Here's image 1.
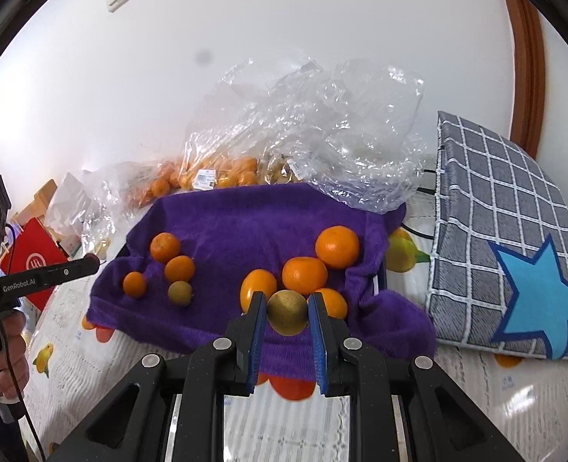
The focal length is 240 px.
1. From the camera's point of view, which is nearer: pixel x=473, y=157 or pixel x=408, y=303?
pixel x=408, y=303
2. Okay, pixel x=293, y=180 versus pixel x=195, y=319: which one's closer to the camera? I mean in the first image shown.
pixel x=195, y=319
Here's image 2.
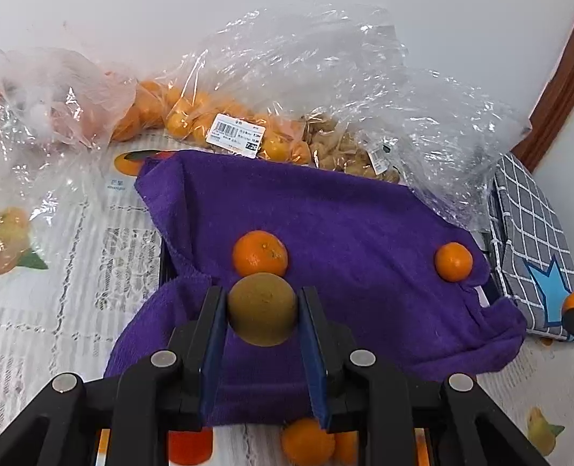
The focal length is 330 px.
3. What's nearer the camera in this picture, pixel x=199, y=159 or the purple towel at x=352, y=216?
pixel x=199, y=159
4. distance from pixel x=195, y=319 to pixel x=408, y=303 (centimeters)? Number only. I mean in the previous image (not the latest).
19.3
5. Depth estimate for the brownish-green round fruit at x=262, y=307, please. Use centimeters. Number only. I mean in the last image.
10.9
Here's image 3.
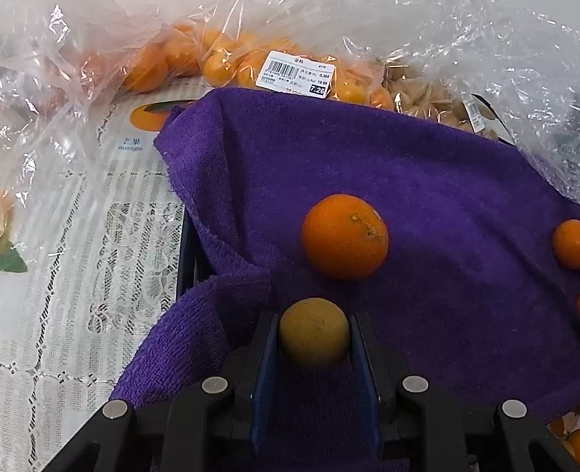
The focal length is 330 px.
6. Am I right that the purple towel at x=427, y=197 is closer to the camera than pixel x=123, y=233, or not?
No
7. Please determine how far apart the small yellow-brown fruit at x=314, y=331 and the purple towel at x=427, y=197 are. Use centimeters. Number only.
15.4
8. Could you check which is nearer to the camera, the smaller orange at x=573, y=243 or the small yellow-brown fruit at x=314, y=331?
small yellow-brown fruit
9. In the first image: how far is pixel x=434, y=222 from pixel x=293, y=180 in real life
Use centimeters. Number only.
19.8
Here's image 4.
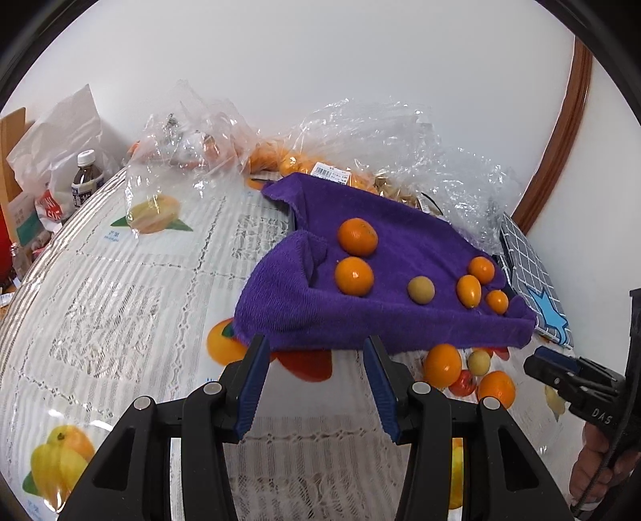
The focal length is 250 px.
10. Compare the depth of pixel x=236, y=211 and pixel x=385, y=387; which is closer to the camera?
pixel x=385, y=387
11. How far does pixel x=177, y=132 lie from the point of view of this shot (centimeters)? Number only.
22.4
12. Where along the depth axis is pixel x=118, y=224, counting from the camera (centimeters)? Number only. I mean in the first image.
35.8
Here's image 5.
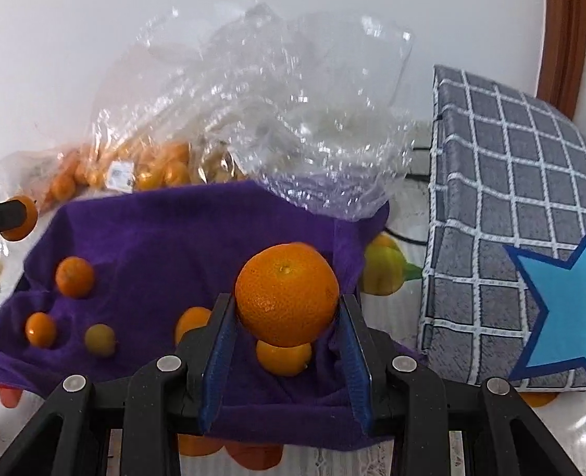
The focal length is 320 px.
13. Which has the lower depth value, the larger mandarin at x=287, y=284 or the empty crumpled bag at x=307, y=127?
larger mandarin
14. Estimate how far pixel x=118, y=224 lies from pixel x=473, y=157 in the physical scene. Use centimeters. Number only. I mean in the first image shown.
57.6
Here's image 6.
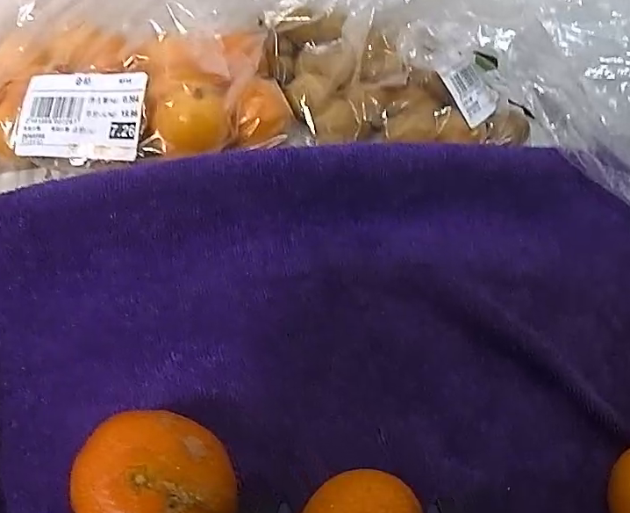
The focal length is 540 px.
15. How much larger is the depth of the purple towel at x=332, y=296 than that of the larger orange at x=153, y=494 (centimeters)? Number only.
8.1
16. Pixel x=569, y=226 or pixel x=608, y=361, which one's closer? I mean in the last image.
pixel x=608, y=361
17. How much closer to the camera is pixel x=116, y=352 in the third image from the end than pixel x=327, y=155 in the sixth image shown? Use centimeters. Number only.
8.0
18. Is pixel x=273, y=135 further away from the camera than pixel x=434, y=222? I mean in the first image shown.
Yes
